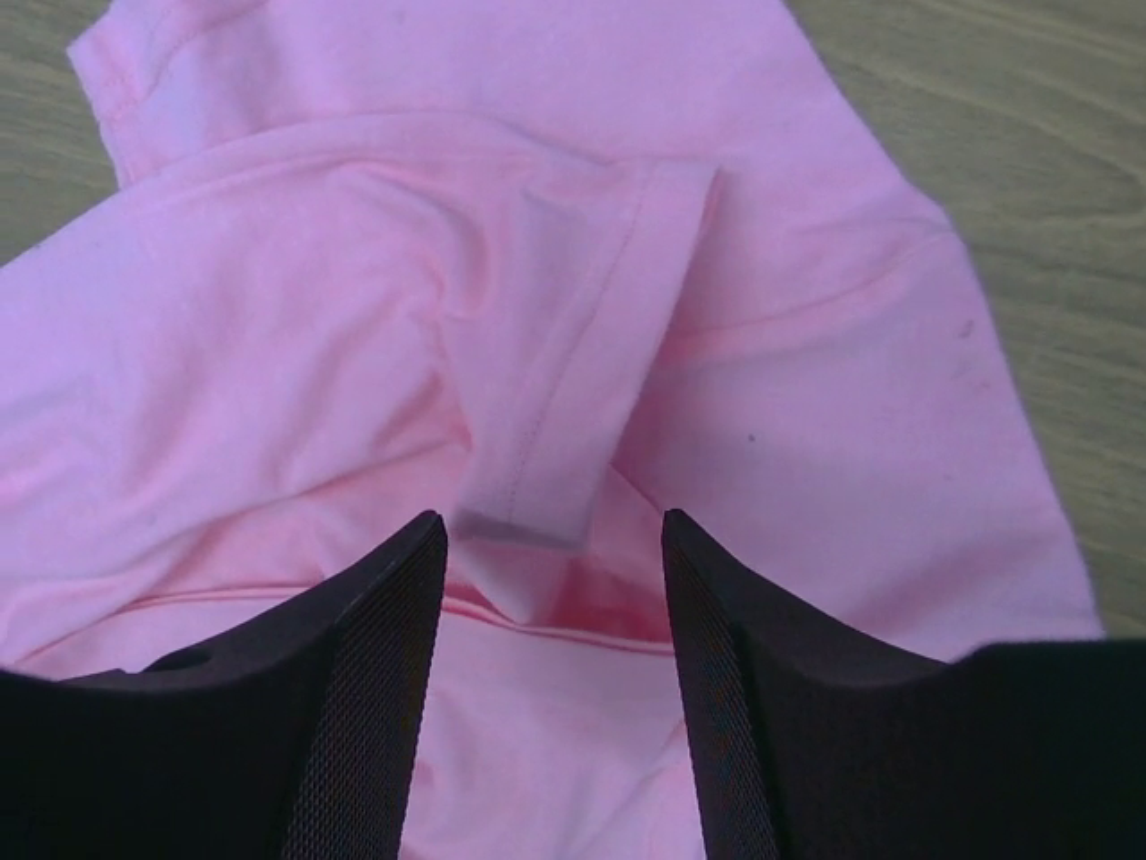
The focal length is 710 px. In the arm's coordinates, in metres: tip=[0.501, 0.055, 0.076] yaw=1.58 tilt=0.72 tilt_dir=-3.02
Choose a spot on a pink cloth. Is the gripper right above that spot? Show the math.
Pink cloth: at (550, 273)
Spot straight below the gripper: (567, 494)
Error right in the image ≈ -0.005 m
Error up in the image ≈ 0.055 m
Image right, in the arm's axes = (cos(yaw), sin(yaw)) = (cos(1.58), sin(1.58)) = (-0.009, 1.000)
Image up, in the arm's axes = (-sin(yaw), cos(yaw)) = (-1.000, -0.009)
Move = error right × image right + error up × image up = -0.005 × (-0.009, 1.000) + 0.055 × (-1.000, -0.009) = (-0.055, -0.005) m
New position = tip + move = (0.501, 0.055) + (-0.055, -0.005) = (0.446, 0.050) m
Length of the move = √((-0.055)² + (-0.005)²) = 0.055 m
Lined up (within 0.02 m)? 0.055 ≥ 0.02, so no
